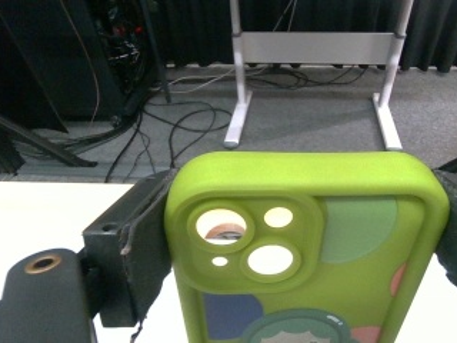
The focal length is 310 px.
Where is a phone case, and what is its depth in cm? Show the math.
Location: (303, 232)
Endpoints: (169, 247), (434, 247)
Size in the image = 434 - 169 = 265 px
Real size: about 7.0 cm
Distance = focal length * real size / size in the image = 310 * 7.0 / 265 = 8.2 cm
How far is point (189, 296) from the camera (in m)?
0.087
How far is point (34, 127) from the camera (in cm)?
137.5
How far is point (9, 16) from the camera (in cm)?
114.4
